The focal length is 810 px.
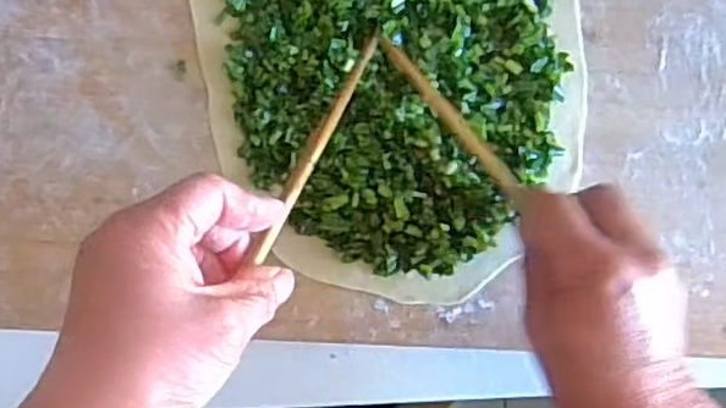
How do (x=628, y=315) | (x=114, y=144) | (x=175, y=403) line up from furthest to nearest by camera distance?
(x=114, y=144) → (x=628, y=315) → (x=175, y=403)

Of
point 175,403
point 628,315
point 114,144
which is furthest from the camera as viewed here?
point 114,144

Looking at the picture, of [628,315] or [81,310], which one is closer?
[81,310]

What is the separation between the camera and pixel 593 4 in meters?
0.483

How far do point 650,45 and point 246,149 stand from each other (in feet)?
0.817

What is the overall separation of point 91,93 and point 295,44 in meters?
0.118

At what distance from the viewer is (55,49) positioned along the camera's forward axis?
44.2 cm

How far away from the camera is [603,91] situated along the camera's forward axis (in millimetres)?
484

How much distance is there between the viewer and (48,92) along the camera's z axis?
440mm

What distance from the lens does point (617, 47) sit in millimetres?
486

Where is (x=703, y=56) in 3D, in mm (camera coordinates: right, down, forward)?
(202, -88, 492)

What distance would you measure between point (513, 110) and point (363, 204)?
0.338 ft

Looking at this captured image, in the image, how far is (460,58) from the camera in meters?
0.453

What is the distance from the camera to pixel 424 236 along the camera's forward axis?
445mm

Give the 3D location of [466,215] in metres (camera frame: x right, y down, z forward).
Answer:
(0.056, 0.006, 0.452)

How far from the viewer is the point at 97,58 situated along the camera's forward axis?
445 mm

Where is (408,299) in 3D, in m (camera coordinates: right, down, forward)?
(0.025, 0.054, 0.459)

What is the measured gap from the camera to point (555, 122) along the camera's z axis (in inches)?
18.57

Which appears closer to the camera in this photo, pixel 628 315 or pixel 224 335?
pixel 224 335

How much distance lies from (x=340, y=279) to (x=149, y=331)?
181 mm

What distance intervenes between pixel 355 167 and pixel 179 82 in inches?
4.37

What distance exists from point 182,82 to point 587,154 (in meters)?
0.238

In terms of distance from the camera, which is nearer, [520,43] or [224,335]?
[224,335]
